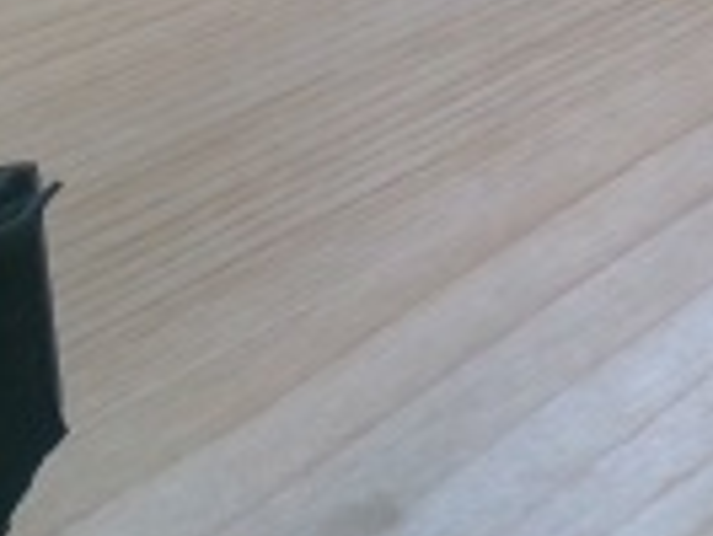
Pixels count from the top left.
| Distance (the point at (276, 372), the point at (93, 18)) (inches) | 2.7 |
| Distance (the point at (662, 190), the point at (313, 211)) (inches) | 2.0 |
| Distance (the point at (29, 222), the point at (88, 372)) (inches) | 2.6 |
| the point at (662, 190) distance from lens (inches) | 6.5 |
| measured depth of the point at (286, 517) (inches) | 5.7 |
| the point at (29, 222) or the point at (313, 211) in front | point at (29, 222) |
